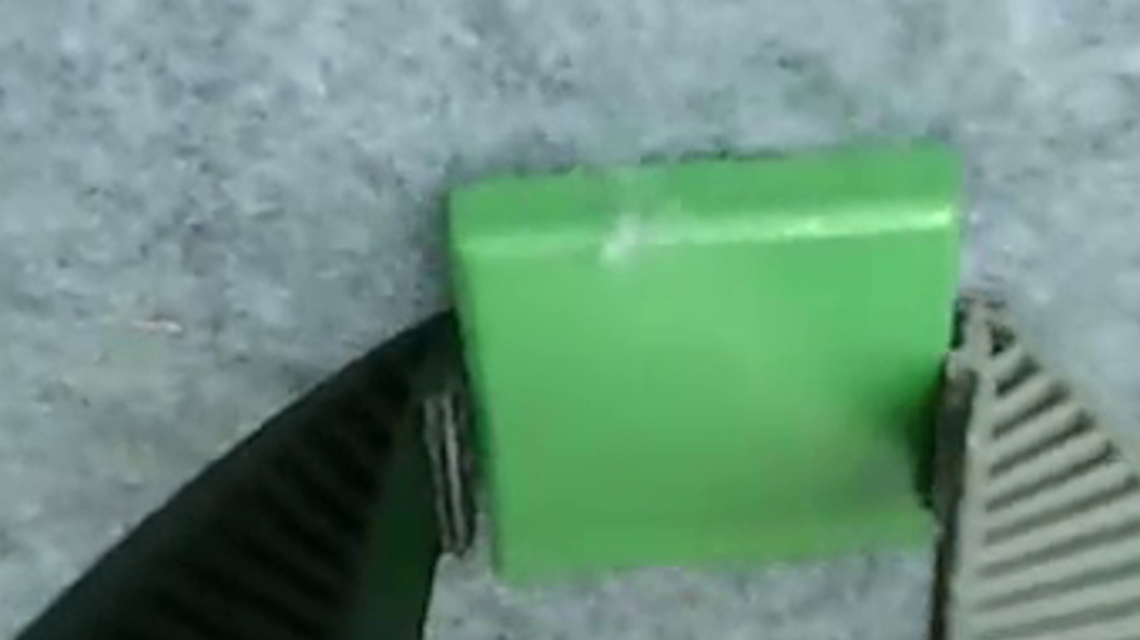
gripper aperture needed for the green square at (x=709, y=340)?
The green square at (x=709, y=340): about 3.5 centimeters.

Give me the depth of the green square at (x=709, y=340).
The green square at (x=709, y=340) sits about 11.2 centimeters away.

